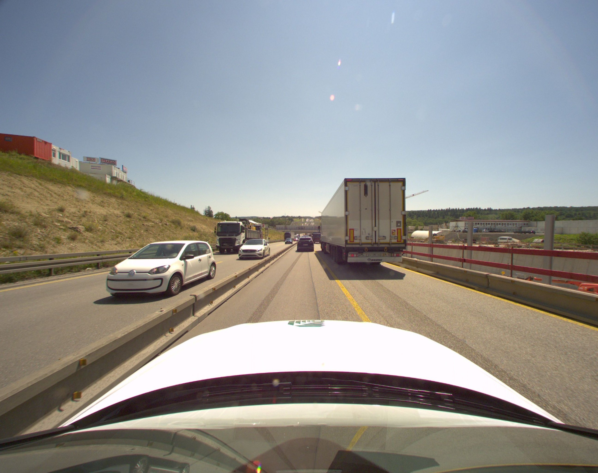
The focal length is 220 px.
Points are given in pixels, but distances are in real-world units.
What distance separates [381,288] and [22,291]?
34.4 ft

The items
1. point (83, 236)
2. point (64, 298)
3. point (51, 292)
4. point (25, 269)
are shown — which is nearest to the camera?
point (64, 298)

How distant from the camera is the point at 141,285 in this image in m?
6.14

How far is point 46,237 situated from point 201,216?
112 ft

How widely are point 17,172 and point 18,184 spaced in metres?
2.56

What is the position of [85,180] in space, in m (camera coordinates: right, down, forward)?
(-23.31, -5.71, 23.91)

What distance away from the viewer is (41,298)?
582 centimetres

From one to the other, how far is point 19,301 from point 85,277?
4.01 m

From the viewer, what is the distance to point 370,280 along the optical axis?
816 centimetres

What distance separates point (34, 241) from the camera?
1252 centimetres

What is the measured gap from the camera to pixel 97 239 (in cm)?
1638

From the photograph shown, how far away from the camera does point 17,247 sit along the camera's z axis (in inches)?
445

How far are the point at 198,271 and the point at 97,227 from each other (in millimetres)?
16789

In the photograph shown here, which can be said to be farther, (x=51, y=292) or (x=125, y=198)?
(x=125, y=198)

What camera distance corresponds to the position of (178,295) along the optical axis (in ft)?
19.4

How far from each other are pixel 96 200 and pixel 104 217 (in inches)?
185

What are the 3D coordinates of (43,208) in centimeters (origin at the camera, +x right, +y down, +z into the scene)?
(-1825, -181, 1572)

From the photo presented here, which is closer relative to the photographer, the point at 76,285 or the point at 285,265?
the point at 76,285

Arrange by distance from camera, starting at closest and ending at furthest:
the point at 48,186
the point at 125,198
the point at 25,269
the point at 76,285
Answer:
the point at 76,285 → the point at 25,269 → the point at 48,186 → the point at 125,198

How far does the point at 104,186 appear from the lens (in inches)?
1040

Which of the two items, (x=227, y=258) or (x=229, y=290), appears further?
(x=227, y=258)

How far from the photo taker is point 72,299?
5.58m

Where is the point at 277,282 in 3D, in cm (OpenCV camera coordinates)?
(-88, 158, 762)
